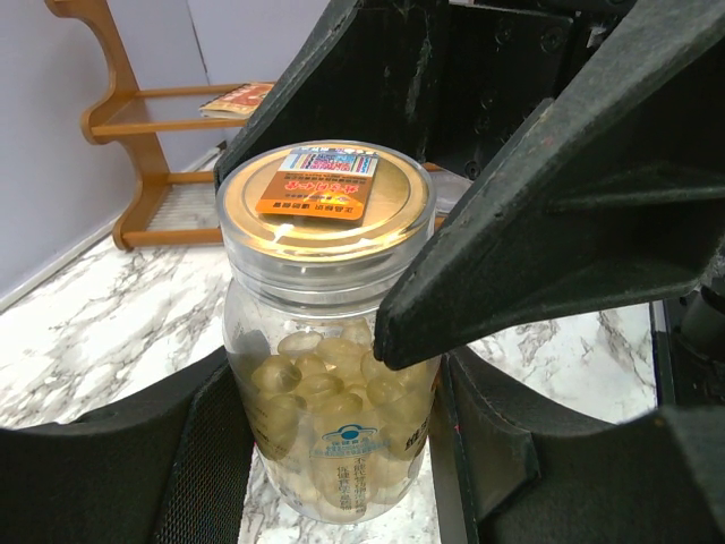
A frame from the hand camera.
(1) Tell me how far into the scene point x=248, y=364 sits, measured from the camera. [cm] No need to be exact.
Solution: 9
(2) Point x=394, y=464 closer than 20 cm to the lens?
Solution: yes
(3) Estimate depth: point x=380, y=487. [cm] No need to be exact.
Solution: 11
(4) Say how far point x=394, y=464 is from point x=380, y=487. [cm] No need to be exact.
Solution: 1
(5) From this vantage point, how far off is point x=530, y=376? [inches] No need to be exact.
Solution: 17
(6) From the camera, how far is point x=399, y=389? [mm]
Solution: 91
